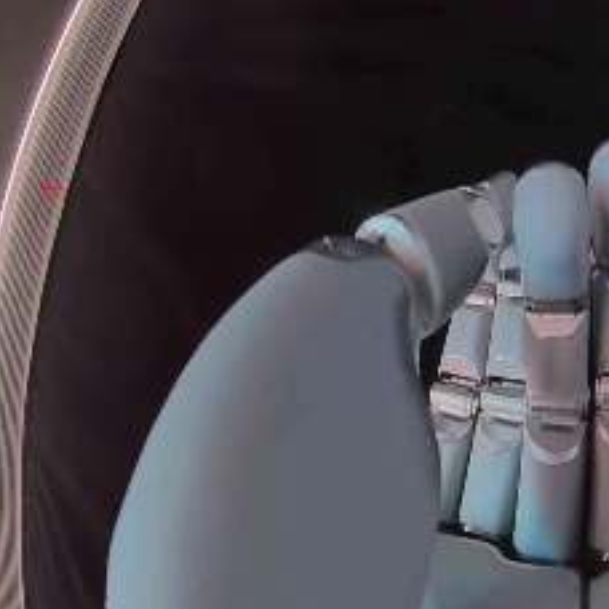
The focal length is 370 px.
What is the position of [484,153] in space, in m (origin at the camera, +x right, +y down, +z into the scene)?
(0.310, -0.220, 0.565)

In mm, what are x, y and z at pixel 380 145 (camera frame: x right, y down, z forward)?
(139, -246, 661)

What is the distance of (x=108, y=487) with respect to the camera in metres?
0.898

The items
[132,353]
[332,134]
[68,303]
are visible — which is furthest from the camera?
[68,303]

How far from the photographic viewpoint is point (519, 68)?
21.84 inches

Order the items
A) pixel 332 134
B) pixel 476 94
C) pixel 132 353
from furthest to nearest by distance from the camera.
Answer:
pixel 132 353 → pixel 332 134 → pixel 476 94

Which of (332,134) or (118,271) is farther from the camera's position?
(118,271)

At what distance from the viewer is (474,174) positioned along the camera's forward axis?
0.567 meters

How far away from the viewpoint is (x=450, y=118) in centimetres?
60.4

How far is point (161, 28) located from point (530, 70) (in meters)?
1.188

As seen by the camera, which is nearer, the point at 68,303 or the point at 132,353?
the point at 132,353

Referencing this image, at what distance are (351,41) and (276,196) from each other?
13.01 inches

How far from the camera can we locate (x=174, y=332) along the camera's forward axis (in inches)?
33.01

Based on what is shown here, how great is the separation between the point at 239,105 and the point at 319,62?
0.218m

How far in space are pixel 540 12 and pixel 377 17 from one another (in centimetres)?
35.9

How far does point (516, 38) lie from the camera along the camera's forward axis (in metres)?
0.565

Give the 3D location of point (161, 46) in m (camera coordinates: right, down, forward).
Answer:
(-0.514, -0.689, 1.099)

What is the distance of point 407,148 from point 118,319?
0.809 meters

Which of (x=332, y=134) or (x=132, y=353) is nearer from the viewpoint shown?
(x=332, y=134)

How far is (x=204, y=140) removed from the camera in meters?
0.893

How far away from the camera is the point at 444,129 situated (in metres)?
0.606

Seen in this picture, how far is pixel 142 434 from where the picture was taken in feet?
2.807

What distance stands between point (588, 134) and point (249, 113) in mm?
730
